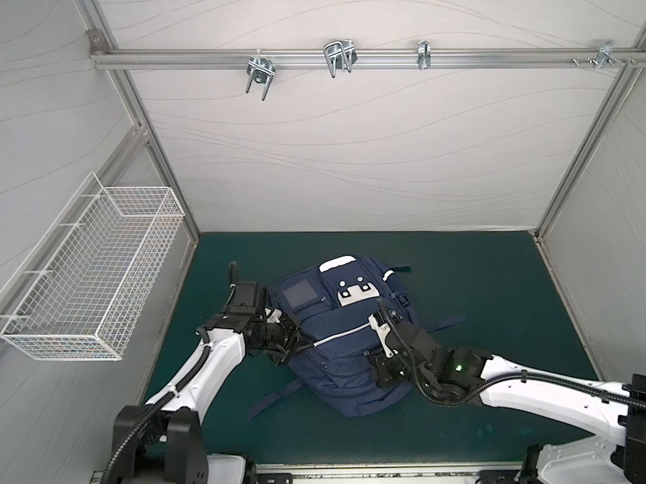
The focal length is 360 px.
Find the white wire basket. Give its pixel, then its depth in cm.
(114, 240), 77.6 cm
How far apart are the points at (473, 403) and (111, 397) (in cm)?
79.1
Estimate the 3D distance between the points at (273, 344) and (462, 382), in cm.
37.1
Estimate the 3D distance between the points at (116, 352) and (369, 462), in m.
0.54
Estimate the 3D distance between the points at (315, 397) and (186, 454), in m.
0.46
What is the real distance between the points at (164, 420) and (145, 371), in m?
0.63
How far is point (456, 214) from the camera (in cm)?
121.3
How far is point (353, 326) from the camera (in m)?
0.85
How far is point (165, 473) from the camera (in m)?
0.42
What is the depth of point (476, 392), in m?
0.54
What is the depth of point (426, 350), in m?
0.60
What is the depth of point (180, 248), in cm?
123.3
